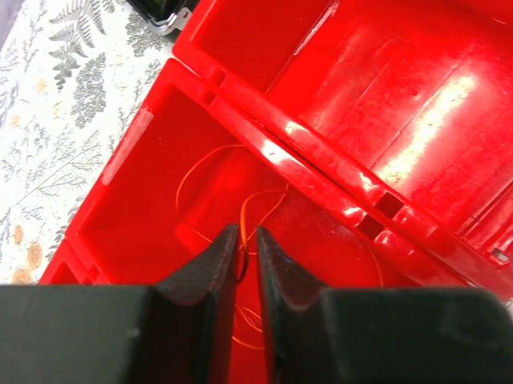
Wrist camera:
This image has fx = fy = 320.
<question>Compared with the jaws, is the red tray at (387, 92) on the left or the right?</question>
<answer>Right.</answer>
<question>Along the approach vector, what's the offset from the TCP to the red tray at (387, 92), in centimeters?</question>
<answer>Something like 7.8 cm.</answer>
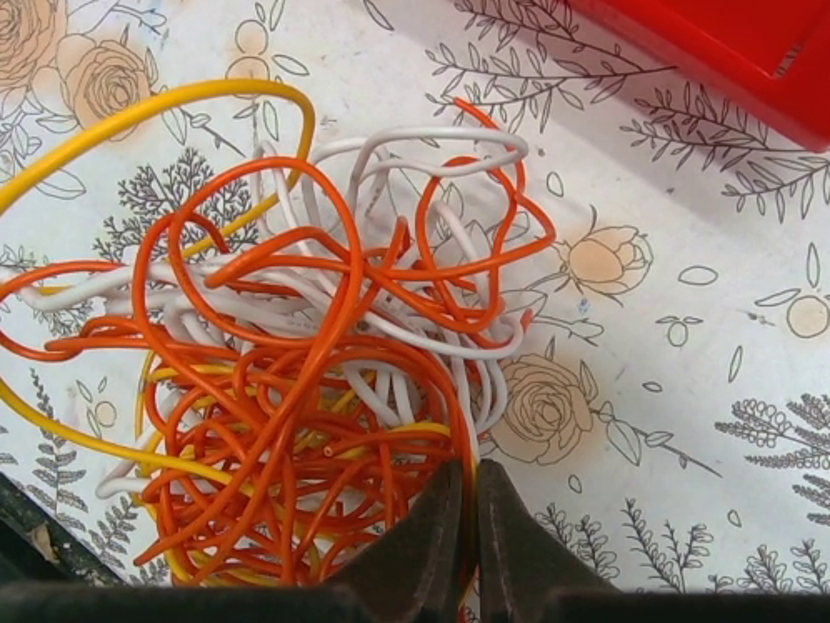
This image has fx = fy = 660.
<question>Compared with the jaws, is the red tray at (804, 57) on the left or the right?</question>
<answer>Right.</answer>
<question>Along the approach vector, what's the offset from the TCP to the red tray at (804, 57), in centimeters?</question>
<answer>Something like 3.2 cm.</answer>
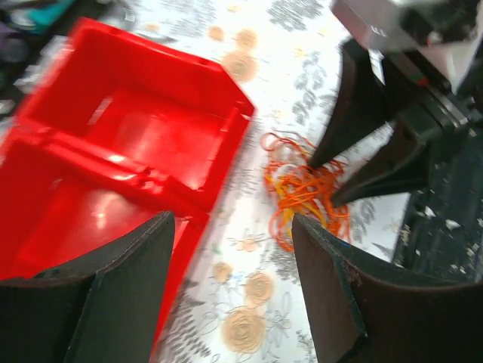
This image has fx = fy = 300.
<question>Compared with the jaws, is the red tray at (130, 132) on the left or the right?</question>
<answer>Left.</answer>
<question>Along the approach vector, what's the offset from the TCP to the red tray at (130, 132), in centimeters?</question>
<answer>Something like 17.0 cm.</answer>
